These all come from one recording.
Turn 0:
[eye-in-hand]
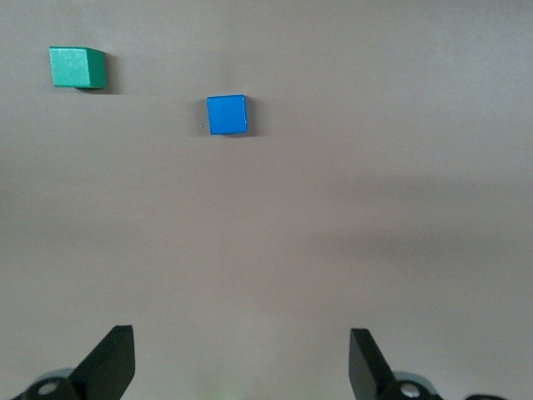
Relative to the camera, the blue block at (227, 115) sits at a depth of 49 centimetres.
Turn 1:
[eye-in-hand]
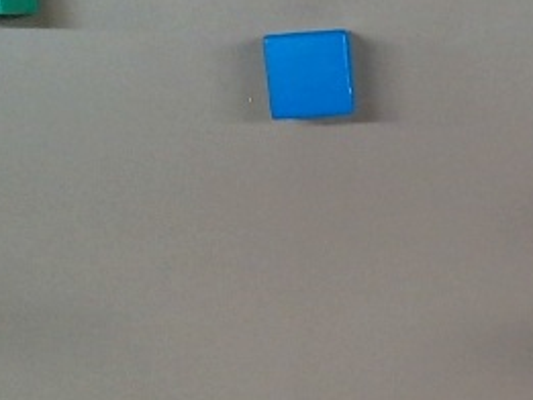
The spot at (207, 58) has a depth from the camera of 54 centimetres.
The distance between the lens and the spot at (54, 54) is 55 centimetres.
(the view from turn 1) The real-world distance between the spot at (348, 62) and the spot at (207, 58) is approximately 11 centimetres.
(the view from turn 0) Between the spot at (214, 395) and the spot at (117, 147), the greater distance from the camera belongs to the spot at (214, 395).
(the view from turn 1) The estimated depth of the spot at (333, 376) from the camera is 57 centimetres.
